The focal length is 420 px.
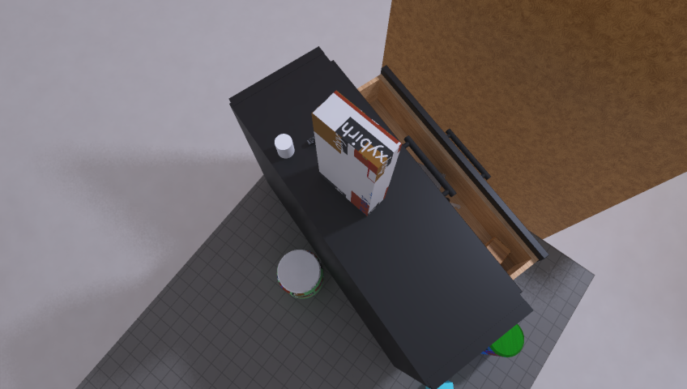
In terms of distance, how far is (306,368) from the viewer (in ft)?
2.728

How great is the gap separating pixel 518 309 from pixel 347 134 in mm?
320

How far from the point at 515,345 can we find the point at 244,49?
1.882 metres

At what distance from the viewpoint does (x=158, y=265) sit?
1.789 metres

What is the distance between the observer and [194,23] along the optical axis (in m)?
2.173

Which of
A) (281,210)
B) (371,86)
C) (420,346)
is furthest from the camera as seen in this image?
(281,210)

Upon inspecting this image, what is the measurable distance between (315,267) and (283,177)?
0.266 metres

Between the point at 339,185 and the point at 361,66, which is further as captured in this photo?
the point at 361,66

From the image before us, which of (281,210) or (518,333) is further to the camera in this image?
(281,210)

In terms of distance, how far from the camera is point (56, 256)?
1798mm

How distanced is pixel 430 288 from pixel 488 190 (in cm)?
25.5

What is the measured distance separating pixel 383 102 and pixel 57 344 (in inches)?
65.69

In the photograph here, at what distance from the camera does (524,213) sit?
1396 mm

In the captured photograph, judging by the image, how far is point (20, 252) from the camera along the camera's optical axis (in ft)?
5.916

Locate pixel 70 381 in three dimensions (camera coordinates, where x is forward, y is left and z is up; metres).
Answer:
(1.648, 1.057, -0.724)

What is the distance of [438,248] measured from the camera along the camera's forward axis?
0.559m

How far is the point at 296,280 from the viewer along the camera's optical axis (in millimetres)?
790

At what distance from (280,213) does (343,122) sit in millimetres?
538

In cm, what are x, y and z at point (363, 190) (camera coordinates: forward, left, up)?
(49.6, -2.3, 0.4)

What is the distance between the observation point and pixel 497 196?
28.14 inches

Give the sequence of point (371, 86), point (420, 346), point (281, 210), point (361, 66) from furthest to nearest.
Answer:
point (361, 66)
point (281, 210)
point (371, 86)
point (420, 346)

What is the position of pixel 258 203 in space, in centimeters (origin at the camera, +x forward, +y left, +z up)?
(93.6, 18.7, -1.9)
